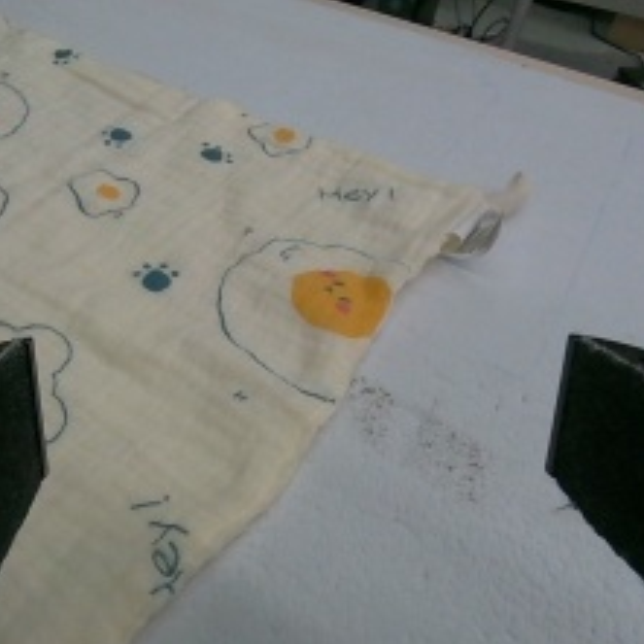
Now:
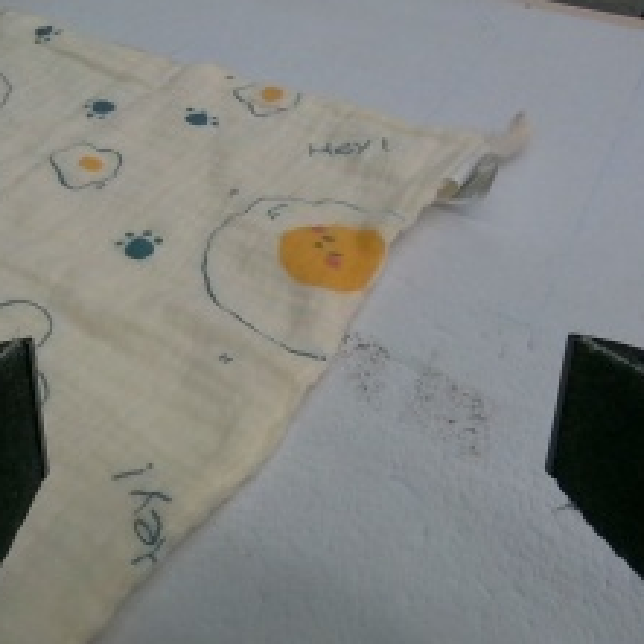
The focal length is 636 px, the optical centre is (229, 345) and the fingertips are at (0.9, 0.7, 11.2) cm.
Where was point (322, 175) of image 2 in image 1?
[332, 220]
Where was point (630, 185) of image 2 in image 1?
[618, 249]
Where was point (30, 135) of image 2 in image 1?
[49, 158]
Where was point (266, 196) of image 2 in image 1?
[279, 237]
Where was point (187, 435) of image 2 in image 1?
[203, 469]
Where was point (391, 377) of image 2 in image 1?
[395, 422]
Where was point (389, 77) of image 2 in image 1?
[395, 127]
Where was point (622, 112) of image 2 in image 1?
[611, 178]
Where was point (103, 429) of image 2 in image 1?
[122, 459]
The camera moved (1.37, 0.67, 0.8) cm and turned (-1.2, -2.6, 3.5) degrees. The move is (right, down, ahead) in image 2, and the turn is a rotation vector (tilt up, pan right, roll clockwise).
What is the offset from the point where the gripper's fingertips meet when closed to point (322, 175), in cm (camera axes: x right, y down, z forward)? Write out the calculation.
In image 1: (332, 220)
Lens distortion: small
Corrected for the turn = (332, 220) rotated by (1.2, 2.6, -3.5) degrees = (354, 198)
Disparity in x = 354 - 322 = 32 px
Pixels from centre = 354 - 229 = 125 px
Depth = (focal length * move right - pixels from centre * move ahead) / disparity = (636 * 1.37 - 125 * 0.8) / 32 = (871.32 - 100) / 32 = 771.32 / 32 = 24.1 cm
Right of the camera = (x - centre x) * depth / focal length = (322 - 229) * 24.1 / 636 = 3.5 cm
Down from the camera = (y - centre y) * depth / focal length = (175 - 345) * 24.1 / 636 = -6.4 cm
From the fingertips = (right, down, depth) - fingertips = (3.5, -6.4, 24.1) - (0.9, 0.7, 11.2) = (2.6, -7.1, 12.9) cm
Between the fingers? no
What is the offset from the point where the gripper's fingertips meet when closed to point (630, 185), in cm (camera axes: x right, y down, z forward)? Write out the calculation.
In image 1: (618, 249)
Lens distortion: small
Corrected for the turn = (618, 249) rotated by (1.2, 2.6, -3.5) degrees = (653, 207)
Disparity in x = 653 - 630 = 23 px
Pixels from centre = 653 - 229 = 424 px
Depth = (focal length * move right - pixels from centre * move ahead) / disparity = (636 * 1.37 - 424 * 0.8) / 23 = (871.32 - 339.2) / 23 = 532.12 / 23 = 23.1 cm
Right of the camera ≈ 14.7 cm
Down from the camera ≈ -5.9 cm
From the fingertips = (right, down, depth) - fingertips = (14.7, -5.9, 23.1) - (0.9, 0.7, 11.2) = (13.8, -6.6, 11.9) cm
Between the fingers? no
